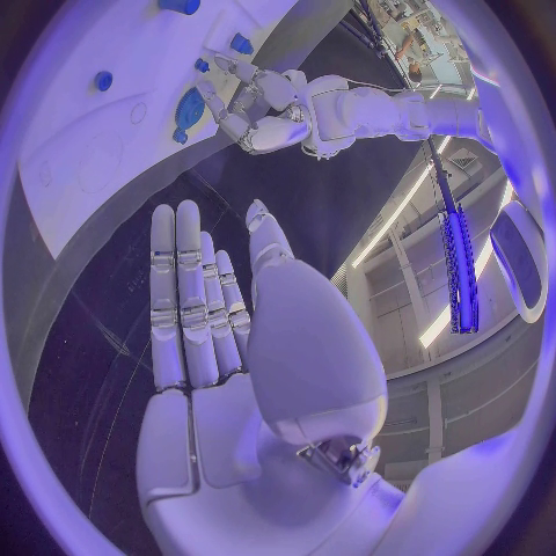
The spot at pixel (352, 187) has a depth from the camera of 923 mm.
The spot at pixel (307, 251) has a depth from the camera of 1156 mm.
The spot at pixel (365, 280) has a depth from the camera of 2582 mm.
The spot at pixel (196, 180) has a depth from the camera of 784 mm.
The spot at pixel (379, 271) has a depth from the camera of 2625 mm.
